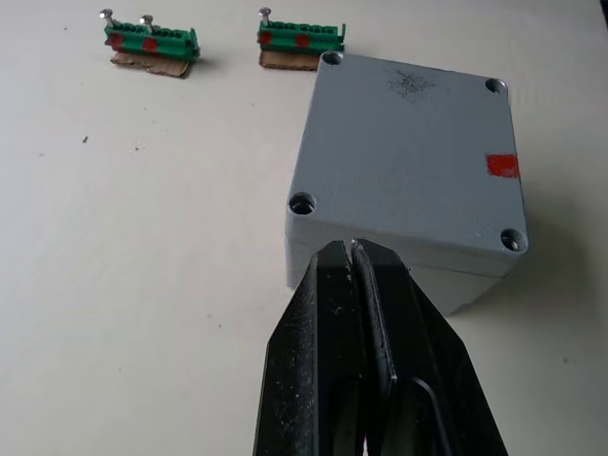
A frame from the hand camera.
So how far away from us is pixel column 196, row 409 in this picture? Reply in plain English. The depth of pixel column 196, row 409 is 5.7 in.
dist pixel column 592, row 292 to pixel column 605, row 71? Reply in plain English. Between pixel column 592, row 292 and pixel column 605, row 71, the distance is 6.2 in.
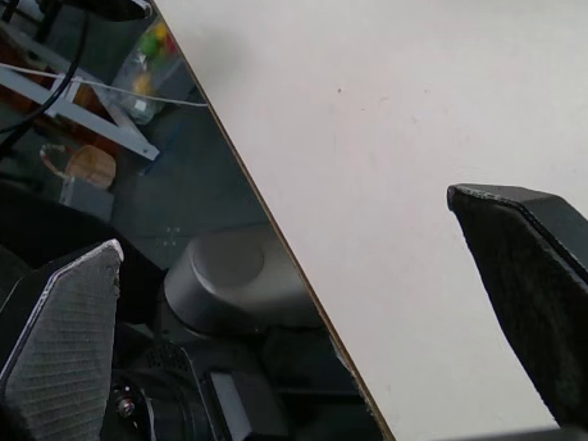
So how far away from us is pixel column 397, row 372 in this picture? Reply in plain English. The depth of pixel column 397, row 372 is 6.8 in.
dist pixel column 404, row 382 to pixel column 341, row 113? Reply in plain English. Between pixel column 404, row 382 and pixel column 341, row 113, the distance is 4.7 in.
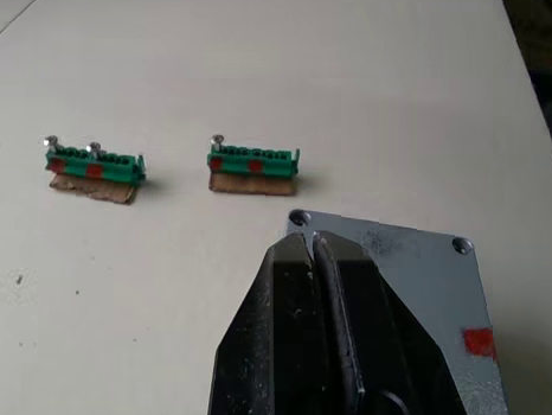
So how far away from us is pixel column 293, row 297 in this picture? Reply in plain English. The depth of pixel column 293, row 297 is 2.7 in.
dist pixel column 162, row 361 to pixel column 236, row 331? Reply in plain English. Between pixel column 162, row 361 and pixel column 236, row 331, the distance is 5.3 in.
